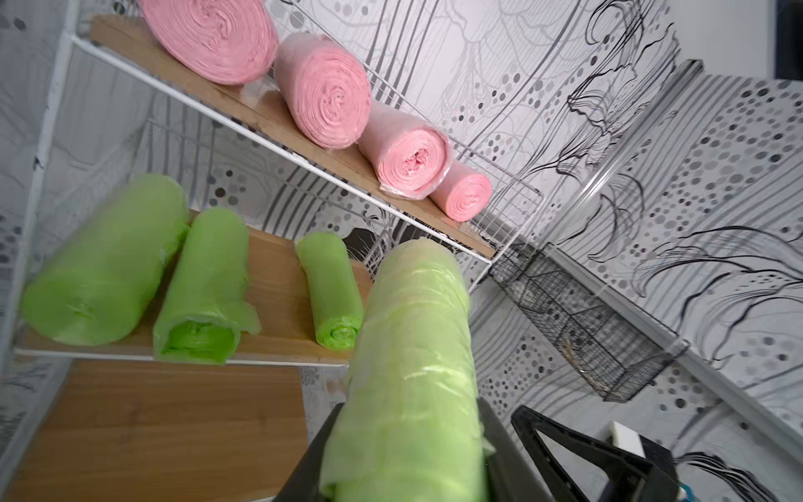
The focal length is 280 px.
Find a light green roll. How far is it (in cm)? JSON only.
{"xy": [336, 298], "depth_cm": 27.9}
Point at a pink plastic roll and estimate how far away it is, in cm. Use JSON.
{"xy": [218, 35], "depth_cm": 12.5}
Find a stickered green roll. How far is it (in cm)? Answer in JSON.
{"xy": [204, 316], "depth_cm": 17.6}
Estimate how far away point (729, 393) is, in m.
0.463
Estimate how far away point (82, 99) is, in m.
0.352
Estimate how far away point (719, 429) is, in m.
0.474
